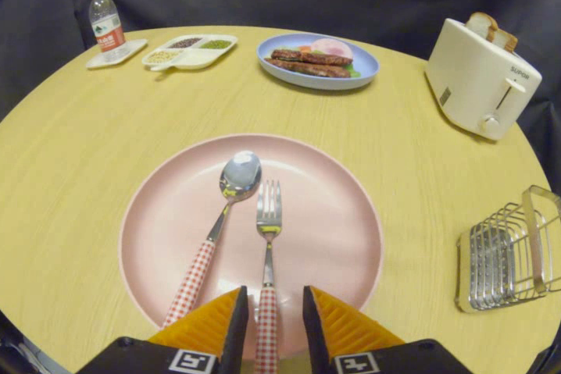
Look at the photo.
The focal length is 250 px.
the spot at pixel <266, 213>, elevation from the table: 0.0 in
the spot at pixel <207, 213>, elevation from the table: 0.0 in
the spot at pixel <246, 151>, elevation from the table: 0.6 in
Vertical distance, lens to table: 7.6 in
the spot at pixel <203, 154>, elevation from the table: 0.8 in
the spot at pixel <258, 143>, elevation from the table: 0.9 in
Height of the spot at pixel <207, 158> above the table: 0.7 in
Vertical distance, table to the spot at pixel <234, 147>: 0.8 in
